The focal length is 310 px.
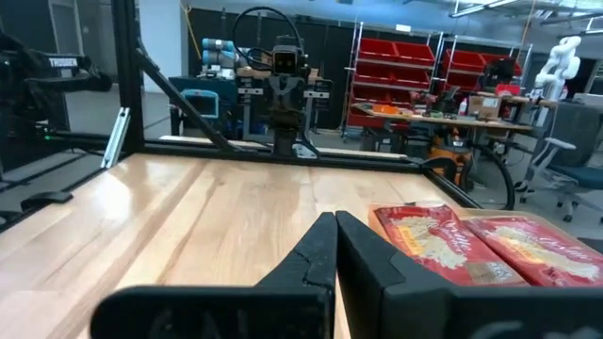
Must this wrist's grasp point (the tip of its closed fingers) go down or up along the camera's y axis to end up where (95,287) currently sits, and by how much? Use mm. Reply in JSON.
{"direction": "down", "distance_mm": 103}

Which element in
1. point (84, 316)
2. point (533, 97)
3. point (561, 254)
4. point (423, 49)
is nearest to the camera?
point (84, 316)

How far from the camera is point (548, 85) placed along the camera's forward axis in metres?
2.968

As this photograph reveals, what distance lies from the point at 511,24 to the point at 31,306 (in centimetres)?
608.2

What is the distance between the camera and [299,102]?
0.576 metres

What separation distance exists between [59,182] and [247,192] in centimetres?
34.1

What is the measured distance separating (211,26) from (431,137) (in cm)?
344.5

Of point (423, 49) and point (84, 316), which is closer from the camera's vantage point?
point (84, 316)

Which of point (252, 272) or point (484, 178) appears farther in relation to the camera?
point (484, 178)

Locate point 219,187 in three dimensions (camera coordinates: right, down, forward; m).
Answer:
(-0.161, 0.031, 0.581)

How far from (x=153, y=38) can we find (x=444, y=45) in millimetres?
4374

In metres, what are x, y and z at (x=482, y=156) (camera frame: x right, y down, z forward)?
(1.980, -0.162, 3.328)

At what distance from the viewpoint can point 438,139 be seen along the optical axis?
3.166m

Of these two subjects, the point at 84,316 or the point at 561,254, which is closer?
the point at 84,316

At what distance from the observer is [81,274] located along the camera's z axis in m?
0.330

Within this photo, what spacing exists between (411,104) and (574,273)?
10.938 feet

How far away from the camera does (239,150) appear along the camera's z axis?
2.419ft

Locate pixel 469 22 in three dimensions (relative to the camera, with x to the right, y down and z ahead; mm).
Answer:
(2558, -2296, 4624)

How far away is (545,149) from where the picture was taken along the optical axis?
112.96 inches

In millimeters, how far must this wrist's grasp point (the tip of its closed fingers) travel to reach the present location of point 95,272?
345

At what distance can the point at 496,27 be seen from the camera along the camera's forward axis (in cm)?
464.3

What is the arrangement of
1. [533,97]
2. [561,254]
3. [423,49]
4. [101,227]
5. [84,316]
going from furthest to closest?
[423,49], [533,97], [101,227], [561,254], [84,316]

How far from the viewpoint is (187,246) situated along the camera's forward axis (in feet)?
1.304

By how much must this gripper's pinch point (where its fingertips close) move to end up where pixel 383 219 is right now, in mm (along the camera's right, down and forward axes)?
(93, 43, 280)

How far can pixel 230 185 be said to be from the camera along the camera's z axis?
595 millimetres

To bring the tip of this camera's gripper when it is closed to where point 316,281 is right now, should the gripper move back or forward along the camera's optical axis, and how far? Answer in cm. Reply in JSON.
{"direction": "back", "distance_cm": 5.0}

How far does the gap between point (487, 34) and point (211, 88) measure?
4.385 m
